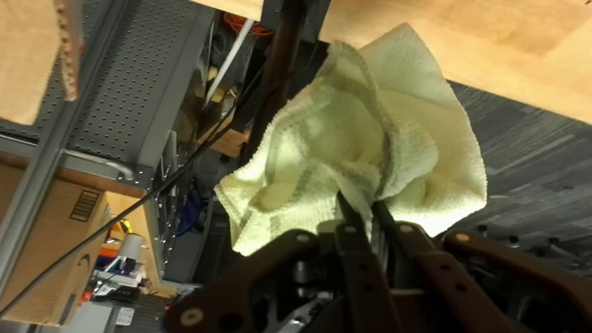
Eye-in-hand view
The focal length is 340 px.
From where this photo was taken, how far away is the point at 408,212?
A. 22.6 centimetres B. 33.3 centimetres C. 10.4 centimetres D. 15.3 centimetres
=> D.
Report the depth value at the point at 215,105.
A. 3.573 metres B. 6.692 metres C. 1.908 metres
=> C.
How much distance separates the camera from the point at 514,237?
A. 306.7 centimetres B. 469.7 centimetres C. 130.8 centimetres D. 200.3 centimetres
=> A.
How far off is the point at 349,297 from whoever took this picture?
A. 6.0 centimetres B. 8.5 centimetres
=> B.
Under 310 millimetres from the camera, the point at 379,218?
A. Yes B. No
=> A.
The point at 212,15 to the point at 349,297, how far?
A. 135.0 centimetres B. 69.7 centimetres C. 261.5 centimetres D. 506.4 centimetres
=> A.
